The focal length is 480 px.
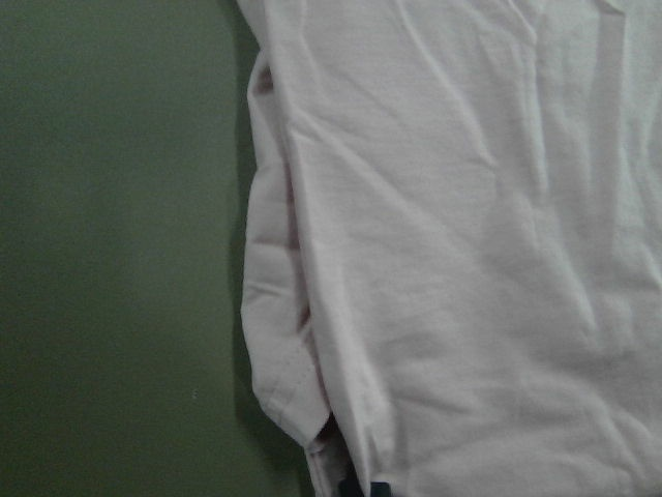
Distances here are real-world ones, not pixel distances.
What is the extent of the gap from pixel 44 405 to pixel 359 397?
103 mm

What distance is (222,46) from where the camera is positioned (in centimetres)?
17.8

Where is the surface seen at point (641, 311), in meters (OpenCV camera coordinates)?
(0.110, 0.021, 0.169)

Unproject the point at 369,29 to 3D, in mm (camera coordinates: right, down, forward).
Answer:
(14, -79, 171)

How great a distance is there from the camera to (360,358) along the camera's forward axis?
0.156 m

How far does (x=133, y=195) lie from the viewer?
6.64 inches

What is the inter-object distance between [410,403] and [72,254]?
0.409 ft

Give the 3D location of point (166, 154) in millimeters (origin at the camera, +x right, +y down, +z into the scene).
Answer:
(-59, -34, 171)

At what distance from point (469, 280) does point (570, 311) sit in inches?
1.45

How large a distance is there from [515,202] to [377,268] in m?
0.057

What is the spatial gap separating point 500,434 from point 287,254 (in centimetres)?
9.4

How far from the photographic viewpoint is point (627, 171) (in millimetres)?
177

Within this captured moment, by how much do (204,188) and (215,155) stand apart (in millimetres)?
13

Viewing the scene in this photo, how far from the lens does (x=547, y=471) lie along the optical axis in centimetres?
16.3

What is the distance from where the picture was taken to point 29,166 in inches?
6.62

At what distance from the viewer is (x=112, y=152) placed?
0.170 meters

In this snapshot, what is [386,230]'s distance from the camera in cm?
16.4

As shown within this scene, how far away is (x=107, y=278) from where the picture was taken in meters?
0.164
